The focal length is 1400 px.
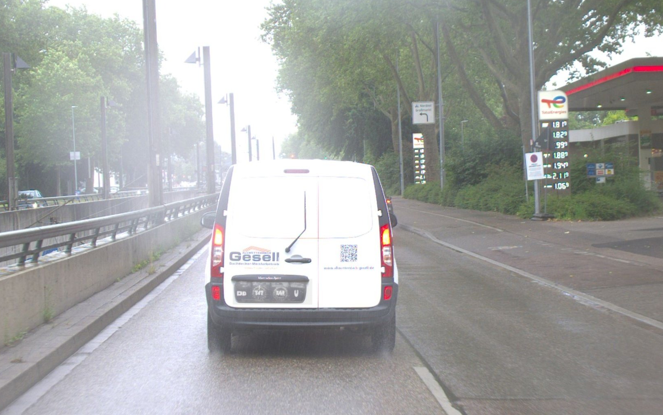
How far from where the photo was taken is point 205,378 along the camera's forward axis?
38.1 feet

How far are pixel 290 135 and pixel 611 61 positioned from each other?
1658 inches

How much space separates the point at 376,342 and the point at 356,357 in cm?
48

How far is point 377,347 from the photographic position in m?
12.3

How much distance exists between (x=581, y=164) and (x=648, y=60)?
8773mm

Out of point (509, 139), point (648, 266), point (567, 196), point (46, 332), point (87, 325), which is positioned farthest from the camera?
point (509, 139)

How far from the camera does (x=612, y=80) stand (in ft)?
201

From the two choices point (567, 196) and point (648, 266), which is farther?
point (567, 196)

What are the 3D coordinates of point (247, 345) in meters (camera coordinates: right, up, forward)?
(-0.73, -1.19, 12.17)

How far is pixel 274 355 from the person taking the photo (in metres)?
12.0

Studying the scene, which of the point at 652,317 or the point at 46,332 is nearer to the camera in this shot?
the point at 46,332

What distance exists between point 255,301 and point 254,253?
0.41 m

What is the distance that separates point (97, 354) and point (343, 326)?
104 inches

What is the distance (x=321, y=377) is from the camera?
11.7m

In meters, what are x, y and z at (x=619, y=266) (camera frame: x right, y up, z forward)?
(5.00, -1.02, 24.34)

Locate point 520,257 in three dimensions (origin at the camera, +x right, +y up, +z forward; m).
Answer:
(3.90, -1.02, 28.90)

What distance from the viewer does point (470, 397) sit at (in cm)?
1062

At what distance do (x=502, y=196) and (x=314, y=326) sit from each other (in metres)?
43.1

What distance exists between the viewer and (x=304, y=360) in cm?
1211

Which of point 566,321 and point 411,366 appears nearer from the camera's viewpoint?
point 411,366

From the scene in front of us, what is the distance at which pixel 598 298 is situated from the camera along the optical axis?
1956cm

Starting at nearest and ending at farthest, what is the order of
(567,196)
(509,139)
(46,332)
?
(46,332), (567,196), (509,139)

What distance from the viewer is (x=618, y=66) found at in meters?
52.6
